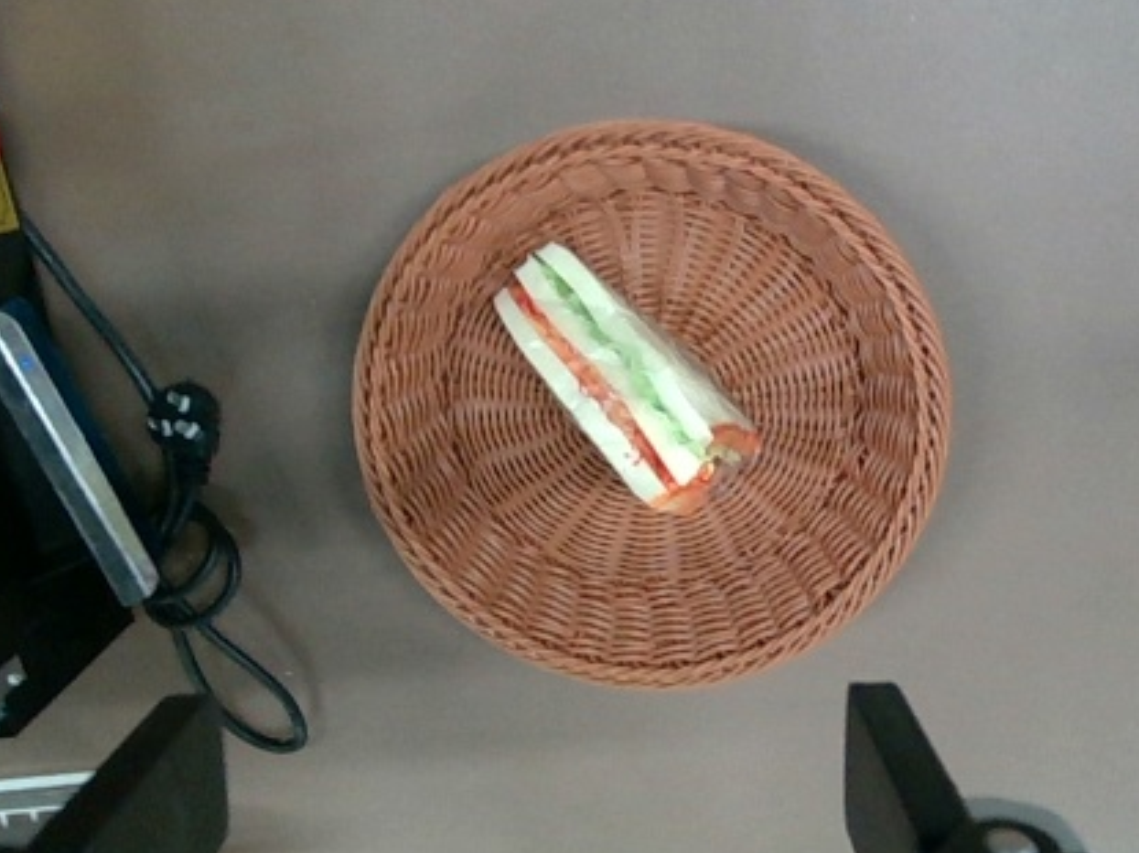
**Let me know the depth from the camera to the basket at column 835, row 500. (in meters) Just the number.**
0.575

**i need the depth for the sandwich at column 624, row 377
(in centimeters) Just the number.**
48.6

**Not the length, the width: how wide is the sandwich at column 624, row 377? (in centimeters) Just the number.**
5.4

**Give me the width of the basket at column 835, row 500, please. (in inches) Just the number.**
11.6

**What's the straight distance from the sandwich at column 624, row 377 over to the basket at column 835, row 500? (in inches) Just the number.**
6.2

